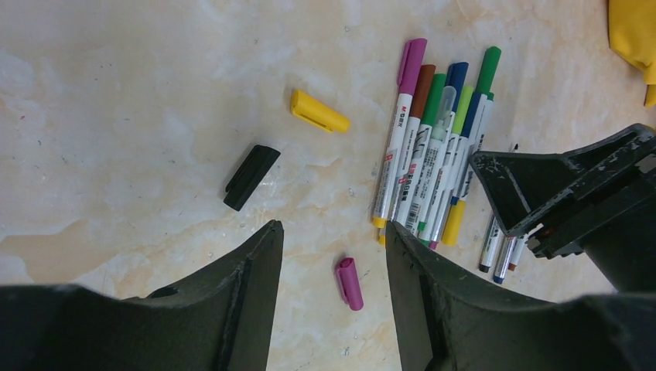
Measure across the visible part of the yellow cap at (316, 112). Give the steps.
Real size ~ 4.2 cm
Edges: (291, 99), (348, 128)
Size in the image = sqrt((348 - 291)**2 + (128 - 99)**2) = 64 px
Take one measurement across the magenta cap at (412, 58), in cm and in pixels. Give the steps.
Real size ~ 3.9 cm
Edges: (403, 93), (417, 39)
Size in the image = sqrt((417 - 403)**2 + (93 - 39)**2) = 56 px
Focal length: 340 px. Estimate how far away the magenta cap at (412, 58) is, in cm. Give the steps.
Depth = focal length * real size / size in the image = 340 * 3.9 / 56 = 23.7 cm
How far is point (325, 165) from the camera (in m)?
0.225
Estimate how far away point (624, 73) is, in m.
0.465
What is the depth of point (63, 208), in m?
0.153
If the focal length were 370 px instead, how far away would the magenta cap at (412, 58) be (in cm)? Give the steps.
Depth = focal length * real size / size in the image = 370 * 3.9 / 56 = 25.8 cm
